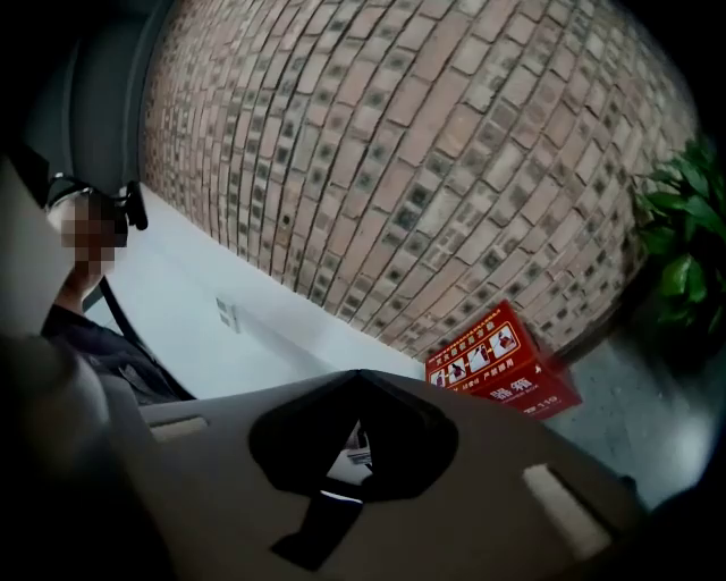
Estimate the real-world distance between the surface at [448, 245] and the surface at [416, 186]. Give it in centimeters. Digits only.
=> 16.2
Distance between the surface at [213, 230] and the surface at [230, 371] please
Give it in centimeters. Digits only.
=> 60.3
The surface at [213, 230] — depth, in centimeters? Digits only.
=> 60.5
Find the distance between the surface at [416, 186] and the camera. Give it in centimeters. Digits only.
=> 34.1
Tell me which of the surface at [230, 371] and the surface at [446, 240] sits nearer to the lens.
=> surface at [446, 240]
